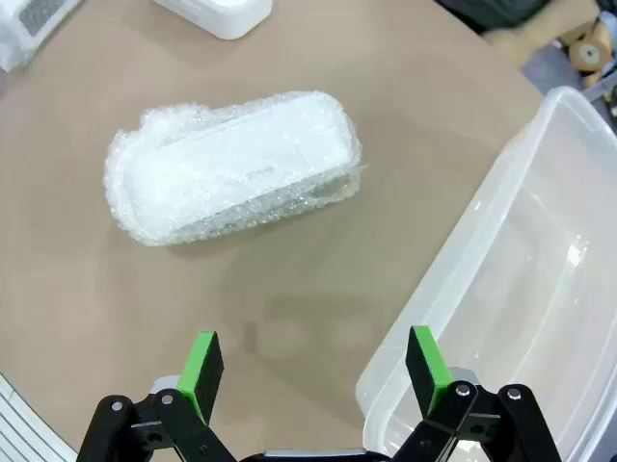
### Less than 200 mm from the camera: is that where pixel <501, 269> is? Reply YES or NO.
NO.

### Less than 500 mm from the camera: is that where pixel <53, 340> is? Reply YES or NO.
YES.

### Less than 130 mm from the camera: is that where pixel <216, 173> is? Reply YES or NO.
NO.

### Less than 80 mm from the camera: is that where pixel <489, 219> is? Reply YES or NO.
NO.

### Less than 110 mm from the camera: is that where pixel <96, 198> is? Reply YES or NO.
NO.

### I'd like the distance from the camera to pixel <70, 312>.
0.231 m.

